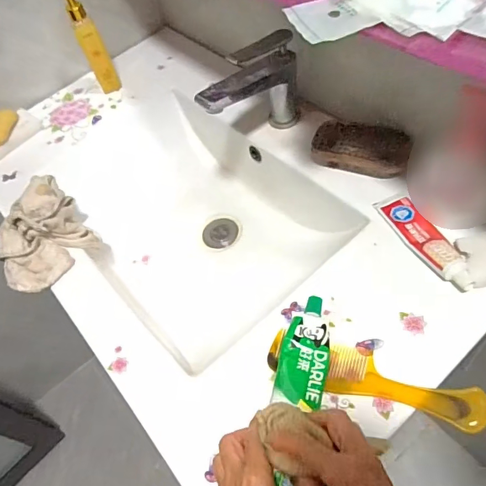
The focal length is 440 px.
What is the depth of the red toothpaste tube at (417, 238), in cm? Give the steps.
Edges: (386, 200), (471, 288)
Physical size ≈ 14.0 cm
Apparent size = √((471 − 386)² + (288 − 200)²) = 122 px
Depth = focal length × physical size ÷ apparent size = 440 × 14.0 ÷ 122 = 50.5 cm
